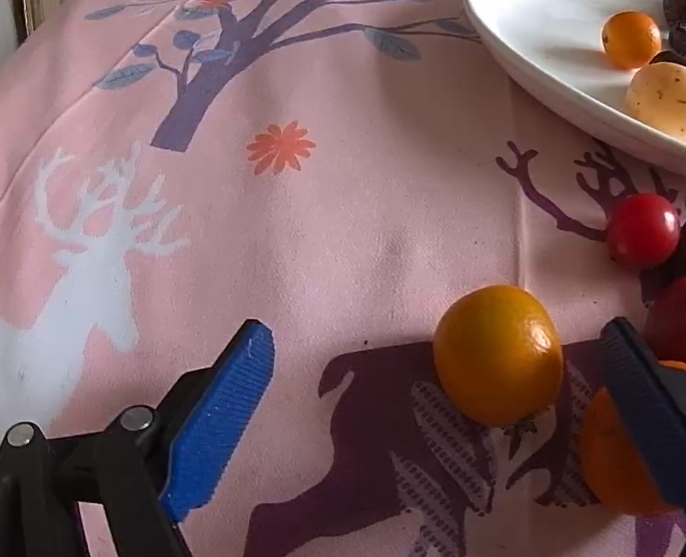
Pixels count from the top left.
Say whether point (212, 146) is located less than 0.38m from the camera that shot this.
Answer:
yes
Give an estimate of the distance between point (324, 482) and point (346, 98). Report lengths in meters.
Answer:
0.177m
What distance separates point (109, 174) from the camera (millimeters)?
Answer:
203mm
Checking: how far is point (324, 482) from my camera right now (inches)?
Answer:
5.0in
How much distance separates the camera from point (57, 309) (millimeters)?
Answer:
162mm
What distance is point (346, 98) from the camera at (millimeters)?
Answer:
218mm
